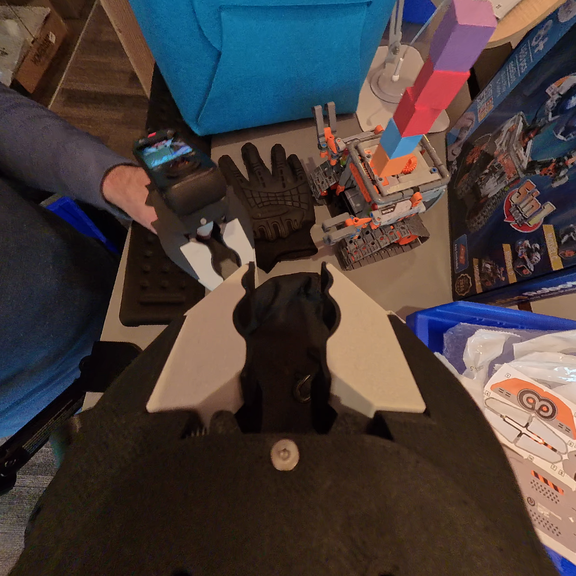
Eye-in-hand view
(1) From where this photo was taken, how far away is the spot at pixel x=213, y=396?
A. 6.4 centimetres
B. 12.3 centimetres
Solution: A
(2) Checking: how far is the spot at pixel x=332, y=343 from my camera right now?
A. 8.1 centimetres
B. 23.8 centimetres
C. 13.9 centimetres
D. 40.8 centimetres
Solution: A
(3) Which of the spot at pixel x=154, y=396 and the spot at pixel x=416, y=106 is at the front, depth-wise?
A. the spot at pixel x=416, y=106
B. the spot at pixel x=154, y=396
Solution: B
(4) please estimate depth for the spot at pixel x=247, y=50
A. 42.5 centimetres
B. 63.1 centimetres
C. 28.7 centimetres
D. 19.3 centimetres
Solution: C
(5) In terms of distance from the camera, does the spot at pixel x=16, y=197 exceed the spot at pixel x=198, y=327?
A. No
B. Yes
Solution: B
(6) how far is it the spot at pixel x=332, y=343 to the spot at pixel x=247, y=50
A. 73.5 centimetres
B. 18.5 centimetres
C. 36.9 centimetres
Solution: C
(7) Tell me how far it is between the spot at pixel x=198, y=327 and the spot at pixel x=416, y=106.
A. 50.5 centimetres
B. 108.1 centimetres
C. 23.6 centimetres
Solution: C
